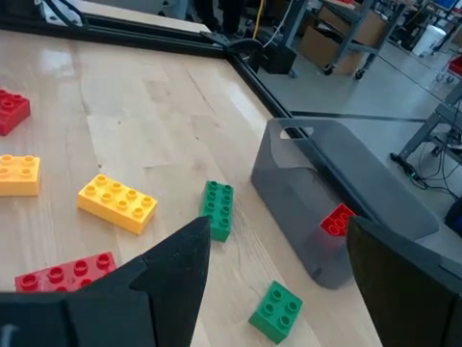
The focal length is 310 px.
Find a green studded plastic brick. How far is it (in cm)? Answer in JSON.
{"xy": [274, 317], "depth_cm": 25.7}
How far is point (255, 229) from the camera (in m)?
0.34
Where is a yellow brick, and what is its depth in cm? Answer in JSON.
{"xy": [107, 199], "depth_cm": 27.9}
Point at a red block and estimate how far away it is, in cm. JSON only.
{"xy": [2, 110], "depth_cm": 31.2}
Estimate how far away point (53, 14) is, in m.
0.48
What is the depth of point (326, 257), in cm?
30.1
